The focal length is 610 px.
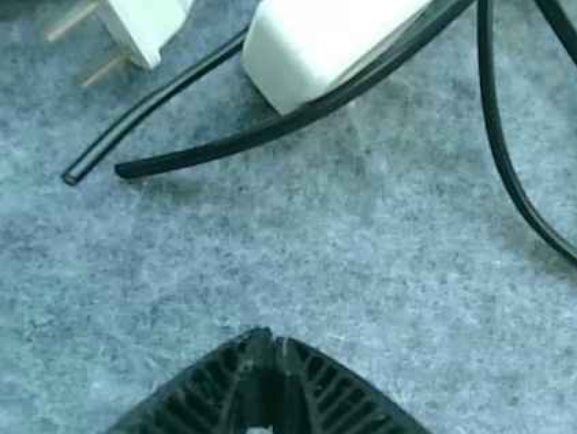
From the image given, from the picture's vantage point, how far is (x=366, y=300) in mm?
147

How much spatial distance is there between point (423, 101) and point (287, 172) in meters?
0.04

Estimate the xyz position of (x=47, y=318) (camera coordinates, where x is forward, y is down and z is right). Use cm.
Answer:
(14.5, 2.3, -5.5)

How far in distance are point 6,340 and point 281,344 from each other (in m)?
0.07

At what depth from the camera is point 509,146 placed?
15.8 centimetres

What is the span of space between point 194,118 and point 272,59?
0.116 ft

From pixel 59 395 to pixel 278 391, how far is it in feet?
0.19

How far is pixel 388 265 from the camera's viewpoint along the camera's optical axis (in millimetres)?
149

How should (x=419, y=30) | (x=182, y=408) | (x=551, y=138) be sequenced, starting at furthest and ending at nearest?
(x=551, y=138) > (x=419, y=30) > (x=182, y=408)

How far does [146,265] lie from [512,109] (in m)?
0.10

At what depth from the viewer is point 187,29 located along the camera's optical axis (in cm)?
16.1

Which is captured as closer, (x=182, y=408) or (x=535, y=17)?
(x=182, y=408)

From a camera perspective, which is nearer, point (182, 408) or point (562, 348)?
point (182, 408)

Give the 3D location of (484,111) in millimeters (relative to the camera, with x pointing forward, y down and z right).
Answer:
(146, -25, 47)

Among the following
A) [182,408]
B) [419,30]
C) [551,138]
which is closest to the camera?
[182,408]

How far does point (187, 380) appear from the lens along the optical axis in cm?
10.9

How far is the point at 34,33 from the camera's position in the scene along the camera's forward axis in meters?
0.16

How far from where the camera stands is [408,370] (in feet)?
0.47

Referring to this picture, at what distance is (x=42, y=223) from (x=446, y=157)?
0.326 feet

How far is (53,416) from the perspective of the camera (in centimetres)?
14.1

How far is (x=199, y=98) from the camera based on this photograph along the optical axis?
0.16m

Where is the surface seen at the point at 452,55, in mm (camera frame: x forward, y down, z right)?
(160, -42, 43)

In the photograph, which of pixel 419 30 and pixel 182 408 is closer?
pixel 182 408
